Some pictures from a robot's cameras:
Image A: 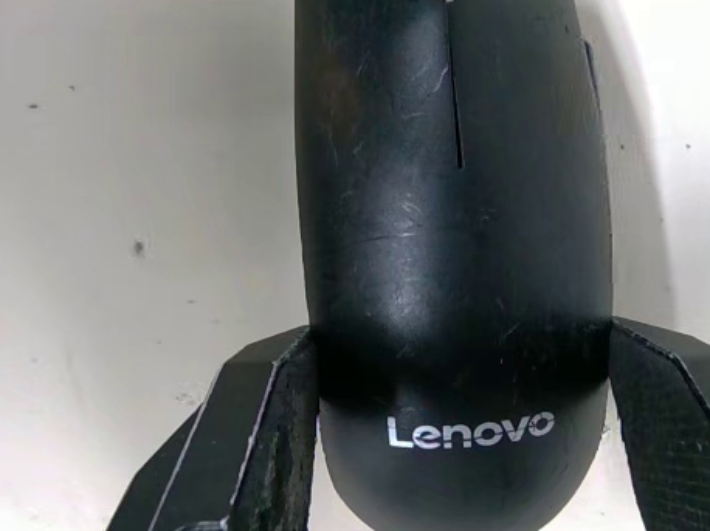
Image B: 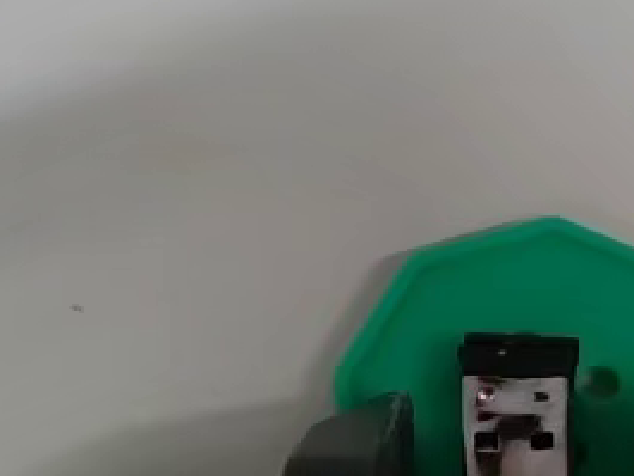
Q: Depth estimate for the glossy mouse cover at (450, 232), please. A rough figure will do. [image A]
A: ~9 centimeters
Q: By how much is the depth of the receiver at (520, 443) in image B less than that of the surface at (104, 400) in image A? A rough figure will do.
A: 4 centimeters
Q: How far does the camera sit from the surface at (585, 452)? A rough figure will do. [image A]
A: ~9 centimeters
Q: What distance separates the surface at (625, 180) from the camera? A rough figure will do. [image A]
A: ~13 centimeters
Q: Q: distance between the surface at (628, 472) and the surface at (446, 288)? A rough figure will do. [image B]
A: ~3 centimeters
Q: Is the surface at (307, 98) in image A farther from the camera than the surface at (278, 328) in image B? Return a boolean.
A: False
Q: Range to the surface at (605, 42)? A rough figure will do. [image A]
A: ~13 centimeters
